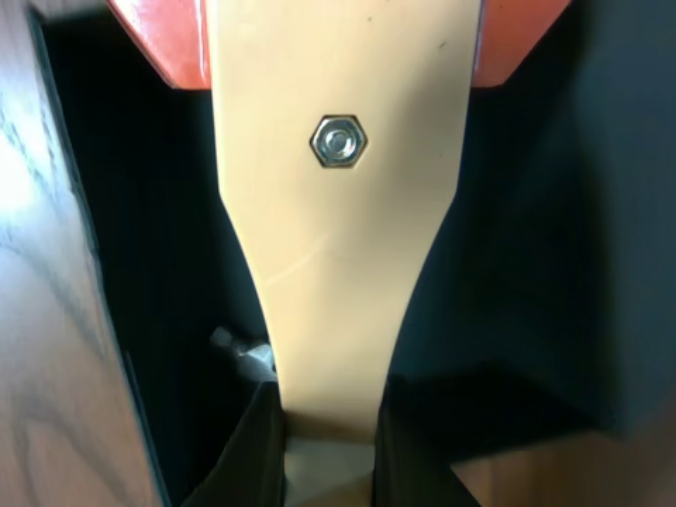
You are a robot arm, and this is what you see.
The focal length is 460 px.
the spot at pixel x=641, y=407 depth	21.2 cm
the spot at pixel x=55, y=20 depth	13.8 cm
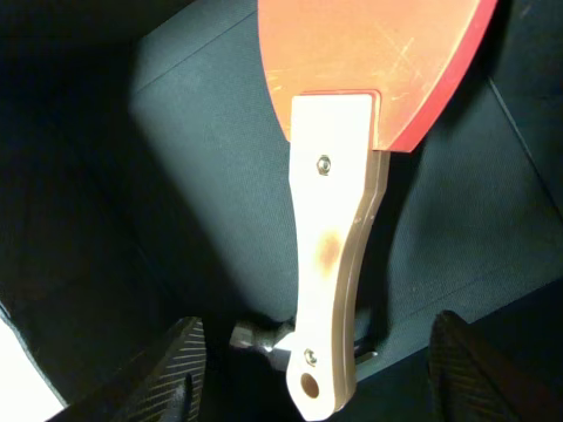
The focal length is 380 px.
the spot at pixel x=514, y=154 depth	16.5 cm
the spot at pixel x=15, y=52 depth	12.9 cm
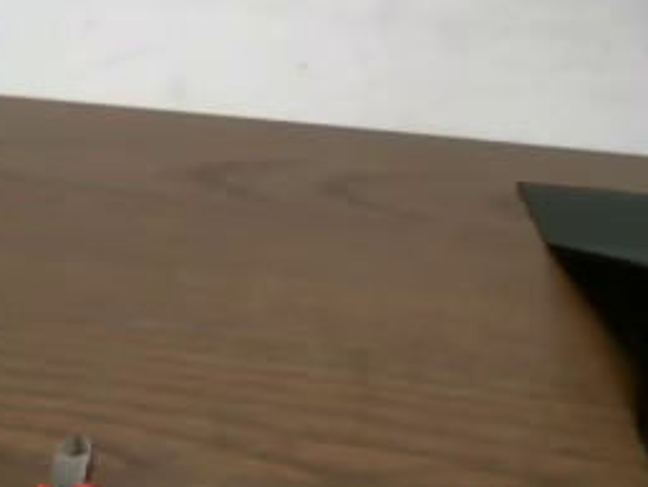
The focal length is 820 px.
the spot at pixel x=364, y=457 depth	33.3 cm
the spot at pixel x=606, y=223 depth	52.9 cm
